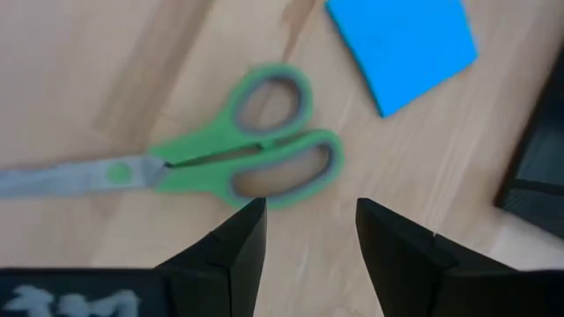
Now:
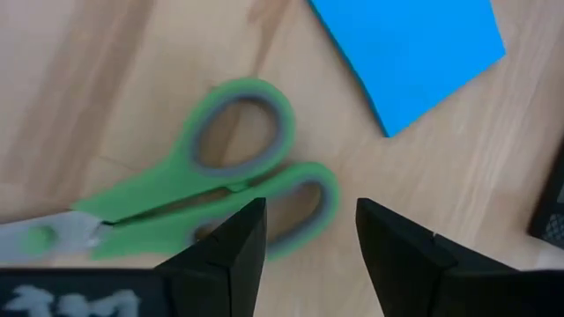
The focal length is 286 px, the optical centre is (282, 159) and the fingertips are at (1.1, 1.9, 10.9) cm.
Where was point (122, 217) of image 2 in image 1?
[179, 160]
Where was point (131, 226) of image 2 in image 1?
[184, 170]
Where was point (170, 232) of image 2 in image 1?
[212, 177]
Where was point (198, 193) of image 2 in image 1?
[237, 147]
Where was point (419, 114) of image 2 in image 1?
[409, 99]
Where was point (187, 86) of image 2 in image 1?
[232, 68]
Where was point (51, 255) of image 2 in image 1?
[124, 188]
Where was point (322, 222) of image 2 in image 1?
[326, 180]
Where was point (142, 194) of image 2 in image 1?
[195, 145]
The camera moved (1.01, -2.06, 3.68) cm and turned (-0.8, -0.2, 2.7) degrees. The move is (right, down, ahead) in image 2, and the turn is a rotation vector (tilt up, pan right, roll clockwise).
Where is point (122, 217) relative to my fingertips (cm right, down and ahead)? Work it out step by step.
In image 1: (179, 160)
Lens distortion: small
With the camera's turn undone = (179, 160) rotated by (0.8, 0.2, -2.7) degrees = (180, 161)
Parallax in x = 180 - 122 = 58 px
Pixels from centre = 180 - 282 = -102 px
Depth = (focal length * move right - pixels from centre * move ahead) / parallax = (286 * 1.01 - (-102) * 3.68) / 58 = (288.86 - (-375.36)) / 58 = 664.22 / 58 = 11.5 cm
Right of the camera = (x - centre x) * depth / focal length = (122 - 282) * 11.5 / 286 = -6.4 cm
Down from the camera = (y - centre y) * depth / focal length = (217 - 159) * 11.5 / 286 = 2.3 cm
From the fingertips = (right, down, depth) - fingertips = (-6.4, 2.3, 11.5) - (1.1, 1.9, 10.9) = (-7.5, 0.4, 0.6) cm
Between the fingers? no
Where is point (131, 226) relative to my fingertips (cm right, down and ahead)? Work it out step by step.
In image 1: (184, 170)
Lens distortion: small
With the camera's turn undone = (184, 170) rotated by (0.8, 0.2, -2.7) degrees = (186, 171)
Parallax in x = 186 - 131 = 55 px
Pixels from centre = 186 - 282 = -96 px
Depth = (focal length * move right - pixels from centre * move ahead) / parallax = (286 * 1.01 - (-96) * 3.68) / 55 = (288.86 - (-353.28)) / 55 = 642.14 / 55 = 11.7 cm
Right of the camera = (x - centre x) * depth / focal length = (131 - 282) * 11.7 / 286 = -6.2 cm
Down from the camera = (y - centre y) * depth / focal length = (226 - 159) * 11.7 / 286 = 2.7 cm
From the fingertips = (right, down, depth) - fingertips = (-6.2, 2.7, 11.7) - (1.1, 1.9, 10.9) = (-7.3, 0.8, 0.8) cm
Between the fingers? no
